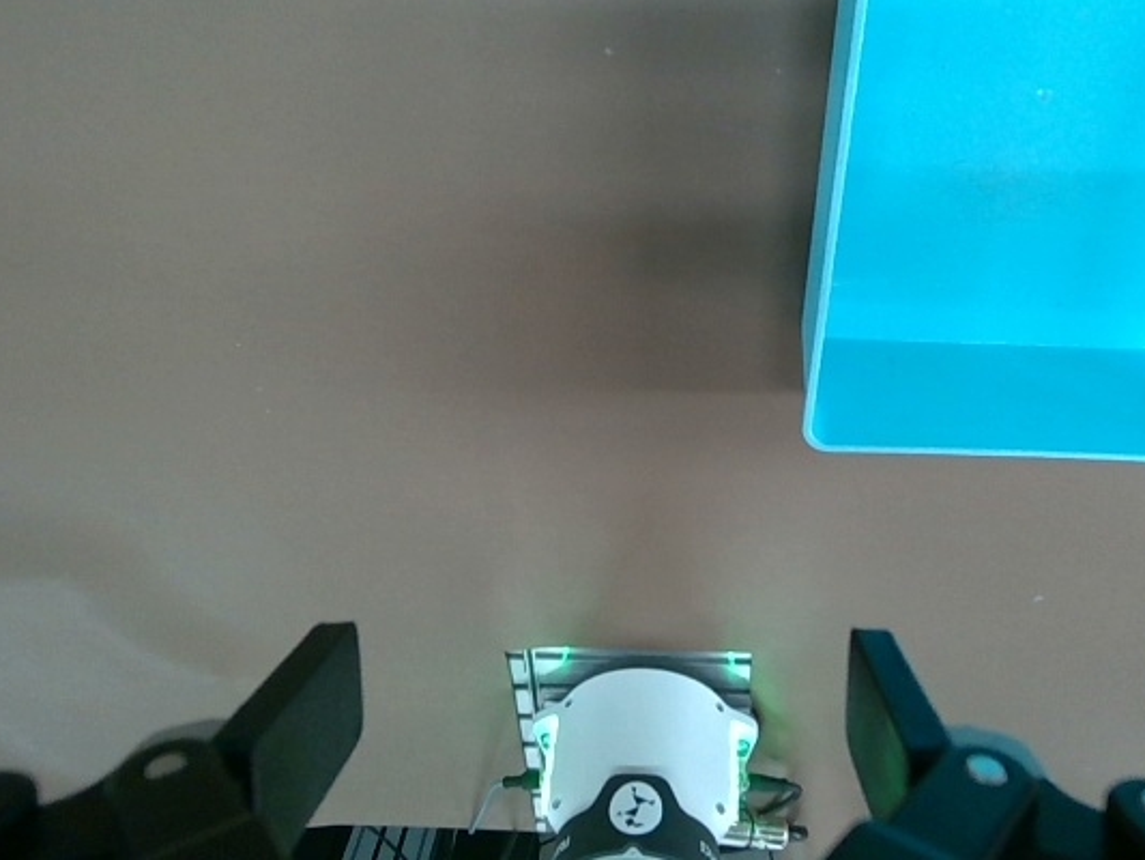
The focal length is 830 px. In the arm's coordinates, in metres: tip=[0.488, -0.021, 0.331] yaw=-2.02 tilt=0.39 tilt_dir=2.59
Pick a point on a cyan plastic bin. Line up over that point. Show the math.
Cyan plastic bin: pixel (1079, 256)
Spot straight below the gripper: (663, 160)
Gap right in the image ≈ 0.238 m
Gap up in the image ≈ -0.055 m
Image right, in the arm's axes = (cos(yaw), sin(yaw)) = (cos(-2.02), sin(-2.02)) = (-0.434, -0.901)
Image up, in the arm's axes = (-sin(yaw), cos(yaw)) = (0.901, -0.434)
Move = gap right × image right + gap up × image up = 0.238 × (-0.434, -0.901) + (-0.055) × (0.901, -0.434) = (-0.153, -0.191) m
Target = tip + move = (0.488, -0.021) + (-0.153, -0.191) = (0.335, -0.212) m
Length of the move = √((-0.153)² + (-0.191)²) = 0.245 m
Lined up already (within 0.02 m)? 0.245 ≥ 0.02, so no
